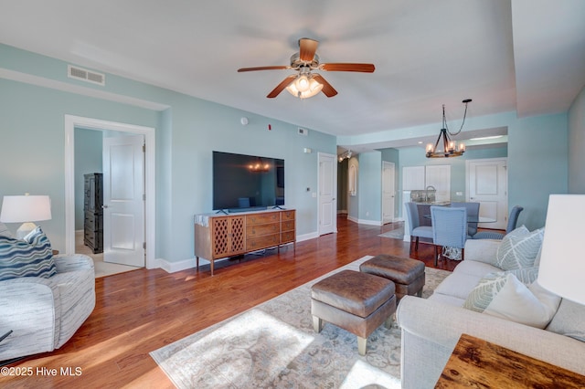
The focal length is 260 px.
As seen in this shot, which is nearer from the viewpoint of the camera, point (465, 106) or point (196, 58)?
point (196, 58)

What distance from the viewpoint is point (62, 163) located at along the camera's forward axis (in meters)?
3.08

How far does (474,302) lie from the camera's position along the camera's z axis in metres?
1.36

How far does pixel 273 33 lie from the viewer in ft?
7.67

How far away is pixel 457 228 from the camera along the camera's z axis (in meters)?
3.76

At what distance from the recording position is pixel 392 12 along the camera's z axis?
6.74 feet

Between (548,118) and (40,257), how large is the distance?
685cm

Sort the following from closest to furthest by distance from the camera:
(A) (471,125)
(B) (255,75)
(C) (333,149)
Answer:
(B) (255,75) < (A) (471,125) < (C) (333,149)

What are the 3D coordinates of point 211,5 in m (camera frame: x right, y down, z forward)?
(-0.63, -1.46, 2.00)

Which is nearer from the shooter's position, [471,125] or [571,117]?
[571,117]

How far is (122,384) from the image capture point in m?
1.64

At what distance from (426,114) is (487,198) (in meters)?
4.73

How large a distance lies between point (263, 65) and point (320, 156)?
3.65 m

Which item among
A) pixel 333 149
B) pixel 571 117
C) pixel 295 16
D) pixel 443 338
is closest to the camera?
pixel 443 338

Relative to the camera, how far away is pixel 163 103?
11.8ft

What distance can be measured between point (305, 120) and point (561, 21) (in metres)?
3.88

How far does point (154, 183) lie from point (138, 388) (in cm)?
285

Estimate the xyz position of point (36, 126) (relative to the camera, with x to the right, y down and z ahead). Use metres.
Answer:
(-2.89, -0.77, 2.90)

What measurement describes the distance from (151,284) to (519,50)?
4540 mm

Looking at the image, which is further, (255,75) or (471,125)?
(471,125)

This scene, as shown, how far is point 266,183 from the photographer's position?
15.5 ft

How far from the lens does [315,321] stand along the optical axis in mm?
2170

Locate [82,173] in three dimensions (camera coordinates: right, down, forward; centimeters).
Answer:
(-464, -48, 570)
